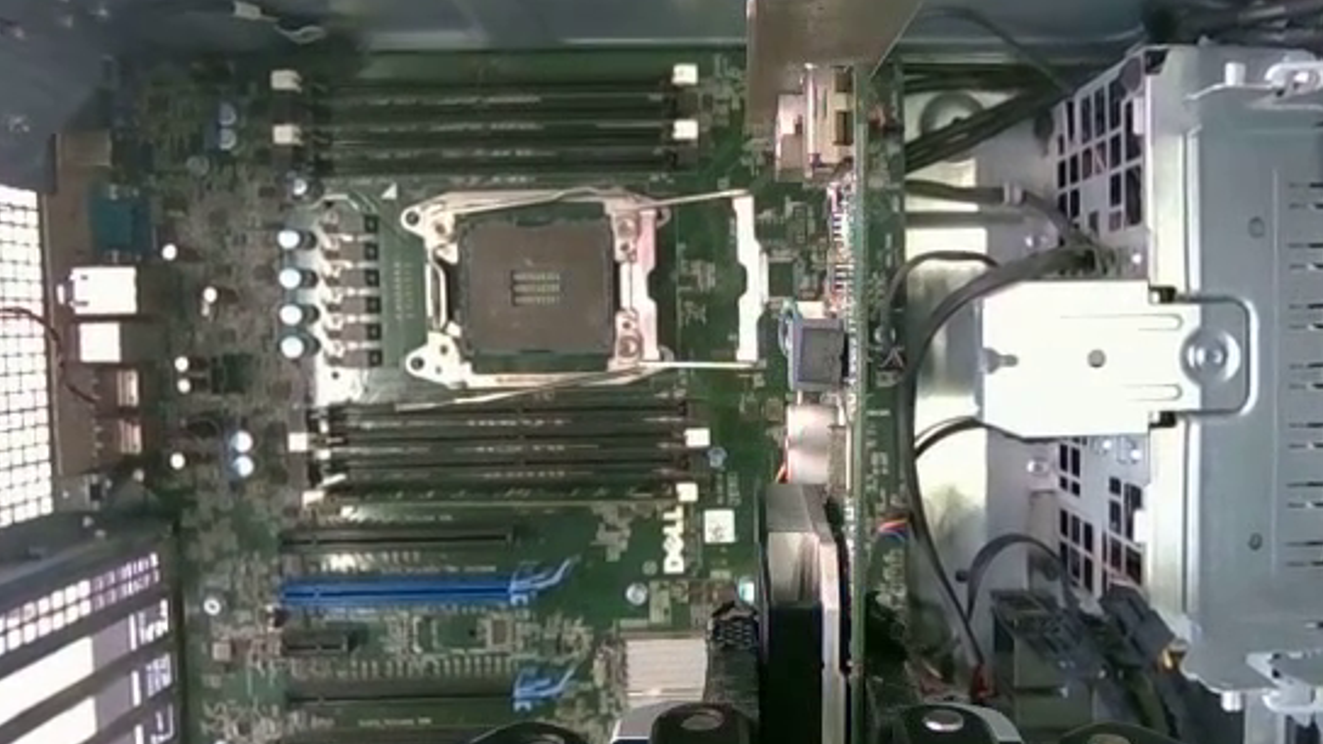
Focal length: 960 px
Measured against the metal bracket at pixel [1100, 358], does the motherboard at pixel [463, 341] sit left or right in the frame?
left
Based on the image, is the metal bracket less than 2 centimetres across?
nope
